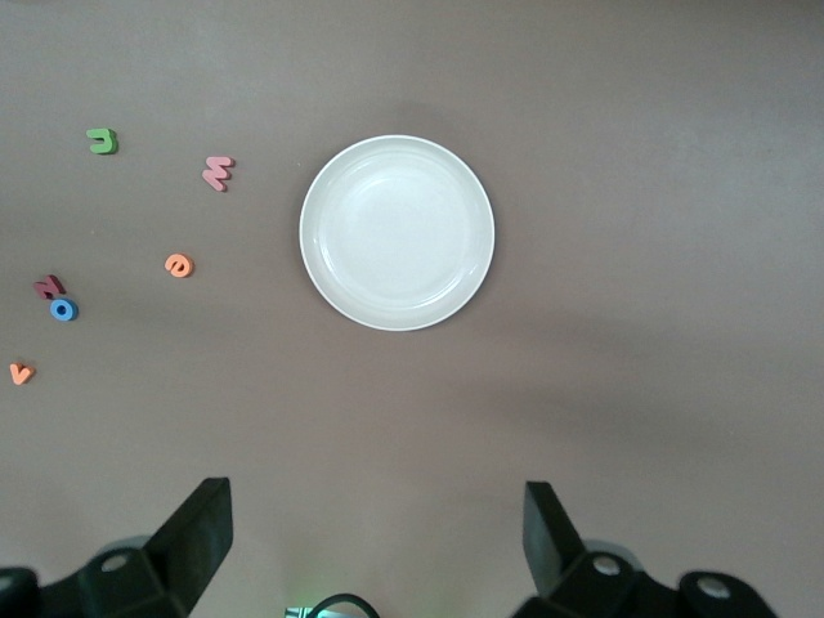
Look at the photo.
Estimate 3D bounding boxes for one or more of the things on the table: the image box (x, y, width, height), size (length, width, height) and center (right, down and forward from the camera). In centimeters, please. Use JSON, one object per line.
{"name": "white plate", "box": [300, 135, 194, 196], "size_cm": [19.4, 19.3, 2.0], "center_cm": [-1.5, -7.5, 52.0]}

